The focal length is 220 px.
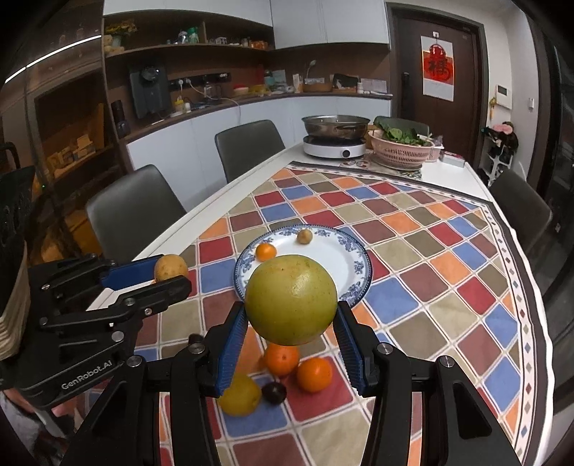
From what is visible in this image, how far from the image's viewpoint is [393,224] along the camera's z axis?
1.403 ft

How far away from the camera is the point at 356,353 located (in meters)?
0.077

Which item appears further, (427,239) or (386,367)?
(427,239)

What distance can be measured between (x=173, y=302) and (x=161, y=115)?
4.895 feet

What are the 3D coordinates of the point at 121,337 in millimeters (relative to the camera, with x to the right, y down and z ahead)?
(-76, 41, 72)

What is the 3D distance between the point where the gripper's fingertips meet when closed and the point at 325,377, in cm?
12.1

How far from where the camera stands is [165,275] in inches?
5.24

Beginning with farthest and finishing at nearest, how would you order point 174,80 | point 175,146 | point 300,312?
point 174,80
point 175,146
point 300,312

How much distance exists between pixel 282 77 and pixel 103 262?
95.77 inches

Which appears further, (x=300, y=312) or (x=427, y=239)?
(x=427, y=239)

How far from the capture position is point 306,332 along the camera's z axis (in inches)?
4.08

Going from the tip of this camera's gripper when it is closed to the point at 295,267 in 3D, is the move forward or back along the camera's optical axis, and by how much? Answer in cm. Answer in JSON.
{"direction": "back", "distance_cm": 2.2}

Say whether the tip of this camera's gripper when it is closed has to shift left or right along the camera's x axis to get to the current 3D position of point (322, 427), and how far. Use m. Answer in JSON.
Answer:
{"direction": "right", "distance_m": 0.033}

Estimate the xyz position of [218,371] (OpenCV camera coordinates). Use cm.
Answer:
(-2.6, 4.5, 6.9)

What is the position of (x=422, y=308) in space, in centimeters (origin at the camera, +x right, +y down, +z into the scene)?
(19.2, 8.9, 27.0)

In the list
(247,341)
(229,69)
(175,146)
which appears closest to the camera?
(247,341)

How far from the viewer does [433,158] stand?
74.1 cm

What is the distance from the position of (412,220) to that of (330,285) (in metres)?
0.415

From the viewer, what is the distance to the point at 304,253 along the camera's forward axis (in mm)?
379

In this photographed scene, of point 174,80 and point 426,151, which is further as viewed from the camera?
point 174,80

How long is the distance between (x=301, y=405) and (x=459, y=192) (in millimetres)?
712

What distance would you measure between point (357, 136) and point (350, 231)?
18.77 inches

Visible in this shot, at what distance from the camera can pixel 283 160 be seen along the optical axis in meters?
0.792

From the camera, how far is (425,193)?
52.9 cm

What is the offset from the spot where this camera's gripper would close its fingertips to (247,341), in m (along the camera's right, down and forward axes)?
(-0.057, 0.086, 0.135)

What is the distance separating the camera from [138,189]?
2.289 ft

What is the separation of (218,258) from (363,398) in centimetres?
32.7
